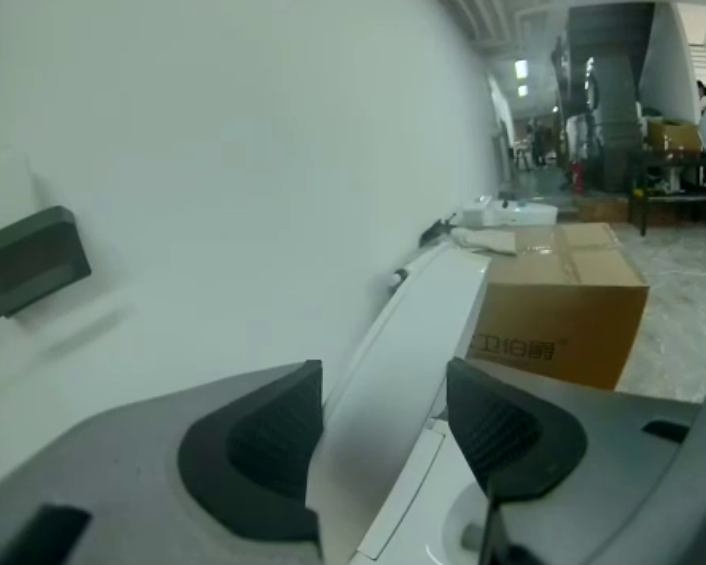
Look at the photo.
Prompt: is the spot at (471, 97) behind the spot at (460, 188) depth-wise
Reply YES or NO.
Response: YES

Prompt: How far is the spot at (387, 21) from me, looking through this camera, in metres?
Response: 0.70 m

Prompt: The spot at (447, 172): more than 0.6 m from the lens or not? Reply YES or NO.
Response: YES

Prompt: Depth estimate for the spot at (481, 393), please. Report lengths in metres.
Response: 0.07 m

Prompt: Depth estimate for the spot at (477, 344), please. Report lengths in metres.
Response: 0.76 m

